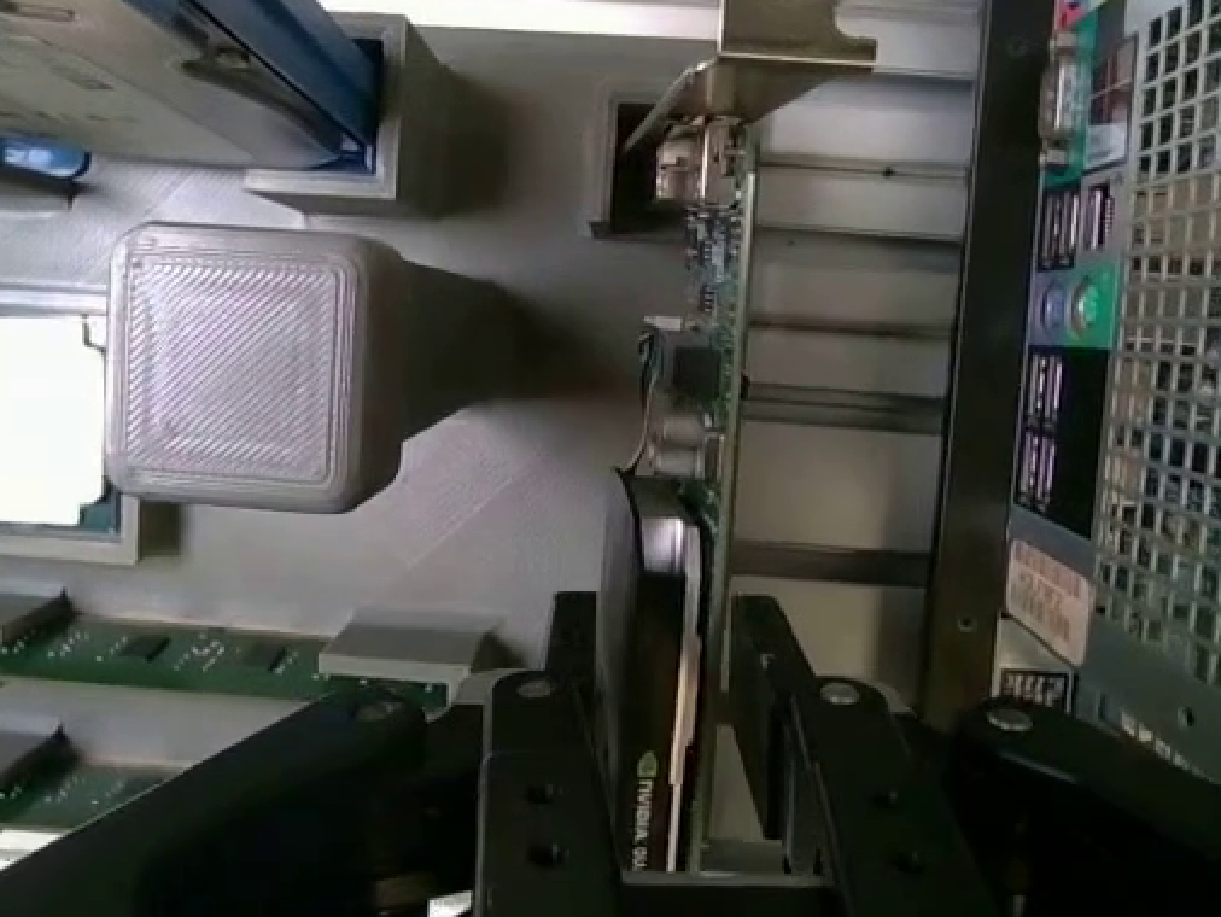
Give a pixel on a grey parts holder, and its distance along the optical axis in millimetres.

<520, 507>, 238 millimetres

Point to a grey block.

<240, 363>

